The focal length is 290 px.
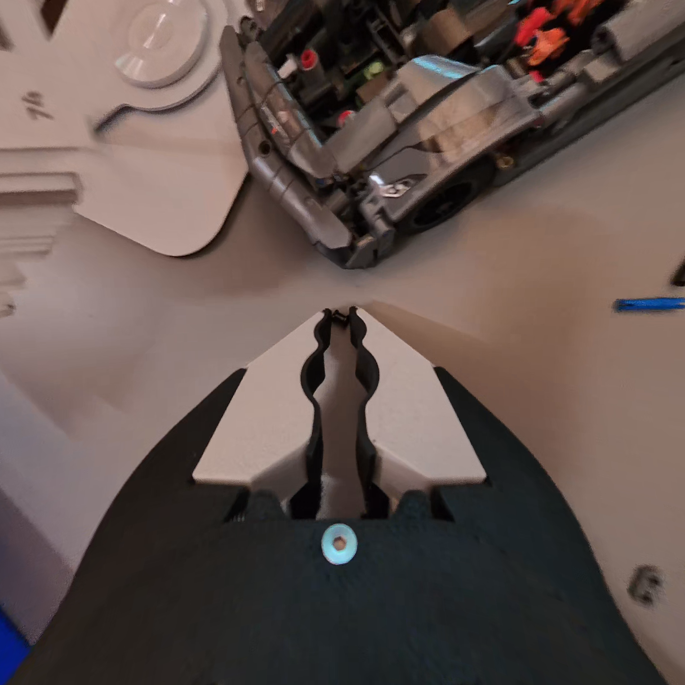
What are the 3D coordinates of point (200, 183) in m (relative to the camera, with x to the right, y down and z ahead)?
(-0.082, -0.092, 0.167)

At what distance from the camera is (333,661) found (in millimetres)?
38

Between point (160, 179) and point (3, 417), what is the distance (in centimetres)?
17.9

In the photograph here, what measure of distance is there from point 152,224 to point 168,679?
0.647 feet

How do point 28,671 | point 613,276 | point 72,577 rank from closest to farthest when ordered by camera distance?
point 28,671 → point 613,276 → point 72,577

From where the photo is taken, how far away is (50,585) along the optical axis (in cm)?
17.1

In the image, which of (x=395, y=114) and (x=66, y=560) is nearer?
(x=395, y=114)

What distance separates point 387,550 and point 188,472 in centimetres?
4.5

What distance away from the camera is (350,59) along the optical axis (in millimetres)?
123

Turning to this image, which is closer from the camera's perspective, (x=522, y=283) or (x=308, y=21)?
(x=308, y=21)

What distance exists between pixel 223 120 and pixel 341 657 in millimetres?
224

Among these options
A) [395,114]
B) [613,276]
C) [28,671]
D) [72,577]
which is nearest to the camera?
[28,671]

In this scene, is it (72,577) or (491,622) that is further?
(72,577)

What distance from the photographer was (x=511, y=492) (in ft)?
0.199

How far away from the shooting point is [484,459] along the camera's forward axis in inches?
2.64

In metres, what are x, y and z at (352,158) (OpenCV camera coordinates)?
(0.004, -0.069, 0.109)

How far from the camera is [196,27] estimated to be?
0.534ft

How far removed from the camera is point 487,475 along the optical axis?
0.209 feet

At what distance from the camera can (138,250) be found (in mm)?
175

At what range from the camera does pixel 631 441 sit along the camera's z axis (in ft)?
0.430

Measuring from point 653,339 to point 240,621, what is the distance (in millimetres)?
184

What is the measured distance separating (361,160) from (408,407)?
91 millimetres

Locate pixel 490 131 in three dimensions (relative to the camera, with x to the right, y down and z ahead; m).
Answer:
(0.050, -0.071, 0.097)
